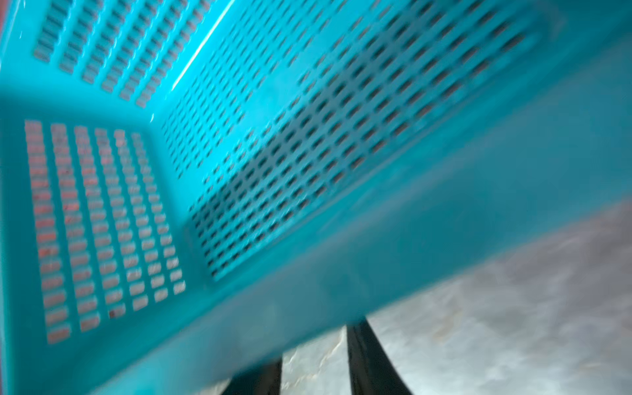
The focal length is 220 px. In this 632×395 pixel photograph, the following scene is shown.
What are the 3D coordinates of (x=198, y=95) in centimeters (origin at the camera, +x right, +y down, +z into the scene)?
(-10.9, -8.8, 21.4)

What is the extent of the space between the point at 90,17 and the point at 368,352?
0.282m

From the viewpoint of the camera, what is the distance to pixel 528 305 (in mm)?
102

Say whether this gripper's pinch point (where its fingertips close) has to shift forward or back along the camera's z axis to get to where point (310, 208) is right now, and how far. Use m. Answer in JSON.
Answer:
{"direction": "forward", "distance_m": 0.060}

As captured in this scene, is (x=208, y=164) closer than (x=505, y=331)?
No

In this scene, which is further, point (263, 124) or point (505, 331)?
point (263, 124)

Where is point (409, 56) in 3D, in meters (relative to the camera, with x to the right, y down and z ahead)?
(0.057, -0.075, 0.129)

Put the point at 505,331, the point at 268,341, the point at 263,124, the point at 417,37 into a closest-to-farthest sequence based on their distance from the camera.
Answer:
the point at 268,341
the point at 505,331
the point at 417,37
the point at 263,124

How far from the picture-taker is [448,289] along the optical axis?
0.383ft

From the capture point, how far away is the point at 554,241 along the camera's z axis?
9.9cm

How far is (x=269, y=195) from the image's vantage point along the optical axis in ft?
0.560

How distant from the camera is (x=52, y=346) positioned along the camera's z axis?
0.135 meters

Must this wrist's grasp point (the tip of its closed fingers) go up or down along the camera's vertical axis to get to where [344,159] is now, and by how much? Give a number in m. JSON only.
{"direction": "up", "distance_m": 0.072}

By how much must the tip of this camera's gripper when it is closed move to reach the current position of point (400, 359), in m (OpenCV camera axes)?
(0.050, 0.037, 0.030)

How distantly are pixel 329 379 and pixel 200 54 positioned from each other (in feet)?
0.909

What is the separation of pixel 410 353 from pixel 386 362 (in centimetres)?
7.7

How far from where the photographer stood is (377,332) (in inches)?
5.21

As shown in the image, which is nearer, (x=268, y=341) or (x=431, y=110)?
(x=268, y=341)

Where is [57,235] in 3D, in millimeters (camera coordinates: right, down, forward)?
(-184, 28, 160)

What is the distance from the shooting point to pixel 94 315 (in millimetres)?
152

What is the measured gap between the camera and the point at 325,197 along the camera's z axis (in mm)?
151

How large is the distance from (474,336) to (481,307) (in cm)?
1.4

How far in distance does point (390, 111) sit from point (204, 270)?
0.195 metres

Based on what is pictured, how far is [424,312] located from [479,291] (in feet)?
0.094

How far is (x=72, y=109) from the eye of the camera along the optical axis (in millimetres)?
202

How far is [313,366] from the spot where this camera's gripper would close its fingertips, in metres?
0.080

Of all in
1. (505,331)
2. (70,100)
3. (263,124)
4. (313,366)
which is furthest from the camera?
(70,100)
